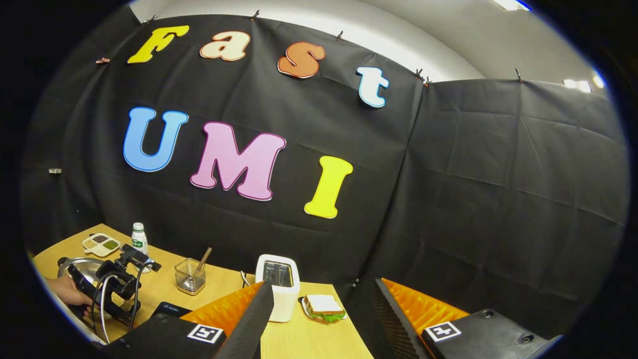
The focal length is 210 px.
Quick one: depth of the sandwich at 322,305?
1: 11 inches
2: 21 inches
3: 6 inches
2
distance camera pixel 482,163
1: 30 inches
2: 19 inches
3: 8 inches
4: 12 inches
1
Estimate how far the sandwich at 322,305 lies from pixel 190,307 in the physical scene.
1: 47 inches
2: 23 inches
3: 33 inches
4: 16 inches
4
